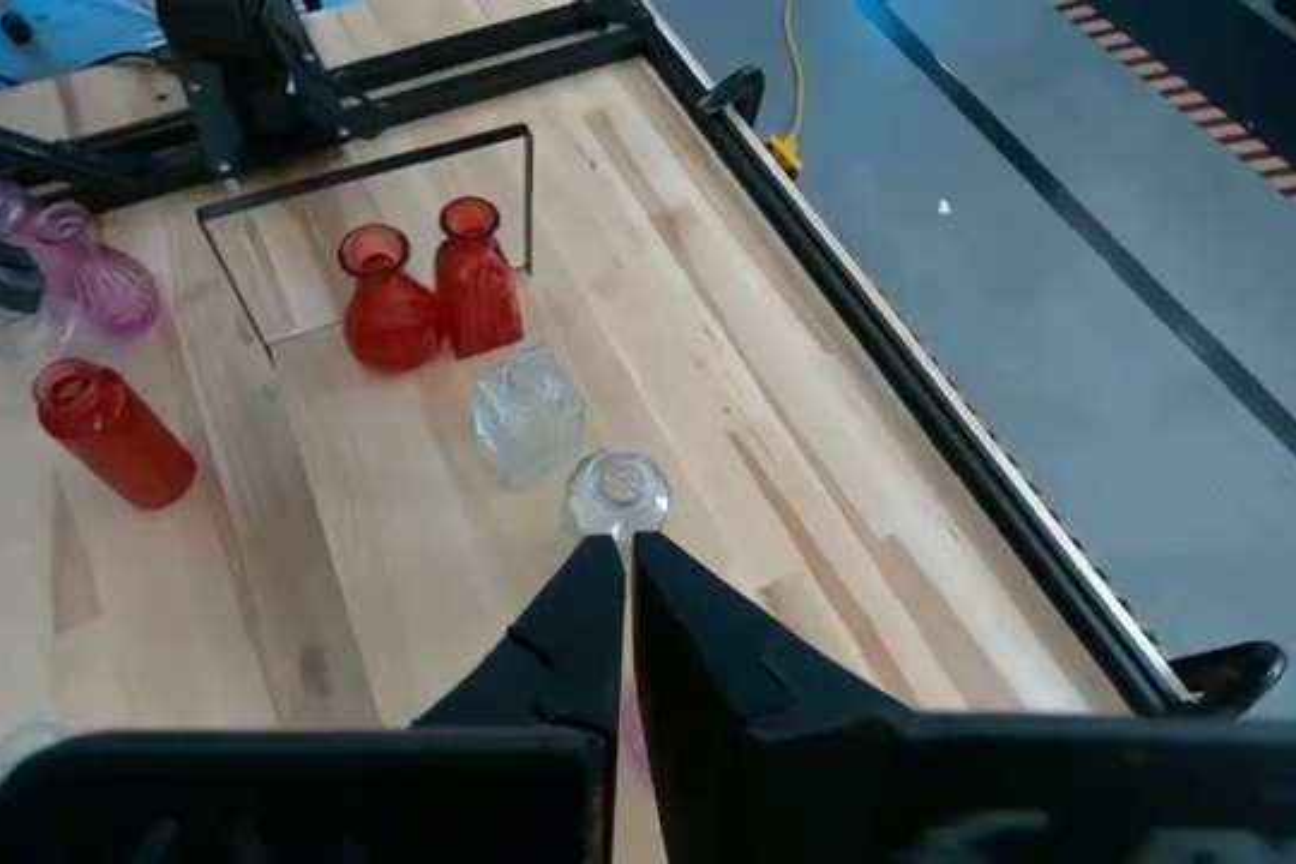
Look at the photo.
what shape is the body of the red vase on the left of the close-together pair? round and bulbous
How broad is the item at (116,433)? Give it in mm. 50 mm.
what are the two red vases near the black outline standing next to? they're standing right next to each other, with a clear glass piece just in front of them.
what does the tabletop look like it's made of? it looks like it's made of light wood planks.
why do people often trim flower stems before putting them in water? a fresh cut helps the stems soak up water so the flowers last longer.
